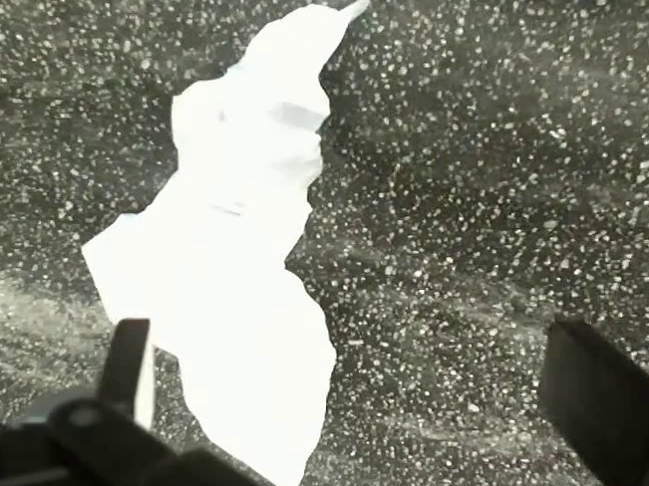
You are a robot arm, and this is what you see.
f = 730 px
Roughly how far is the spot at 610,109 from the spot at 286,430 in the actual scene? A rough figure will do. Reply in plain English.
Roughly 7 in in a straight line.

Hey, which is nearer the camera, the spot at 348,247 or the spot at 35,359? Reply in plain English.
The nearer one is the spot at 348,247.

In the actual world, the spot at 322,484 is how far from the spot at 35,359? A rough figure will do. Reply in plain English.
Estimated: 7 in.

